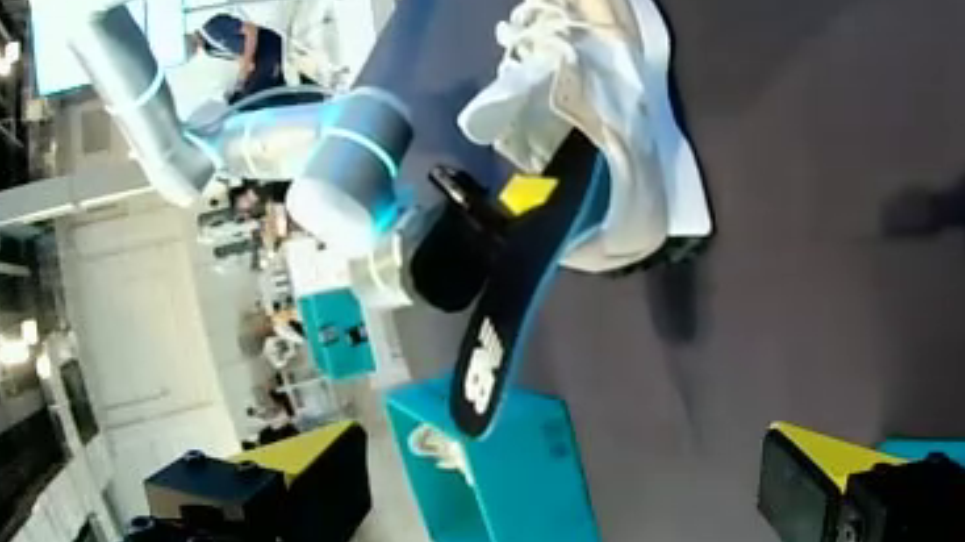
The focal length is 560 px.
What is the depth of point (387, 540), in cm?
589.6
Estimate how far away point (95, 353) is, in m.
5.103
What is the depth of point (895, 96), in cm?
27.8
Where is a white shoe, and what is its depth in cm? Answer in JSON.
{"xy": [585, 64], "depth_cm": 38.6}
